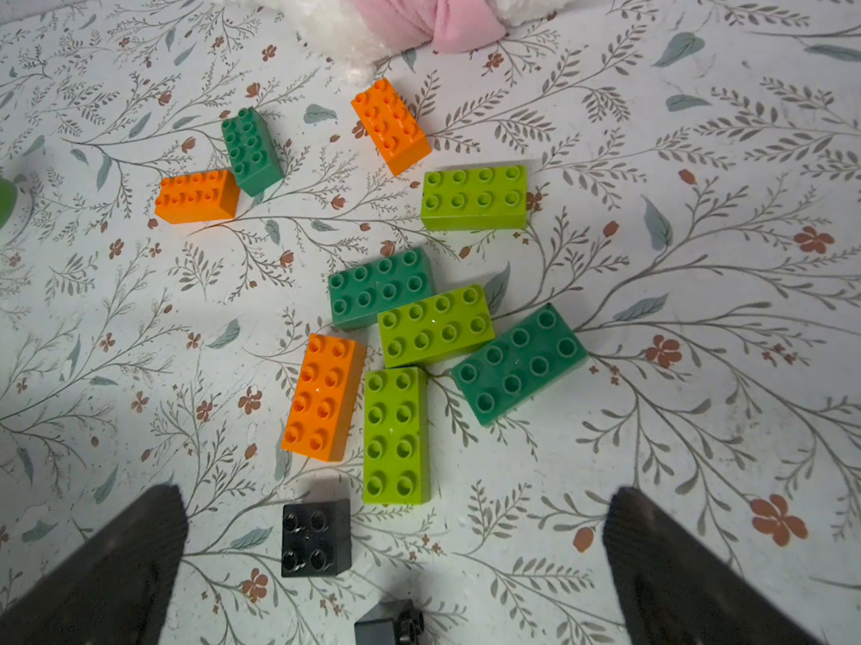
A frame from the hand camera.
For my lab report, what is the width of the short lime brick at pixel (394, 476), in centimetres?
About 3.4 centimetres.
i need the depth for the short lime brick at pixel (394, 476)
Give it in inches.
About 9.0 inches.
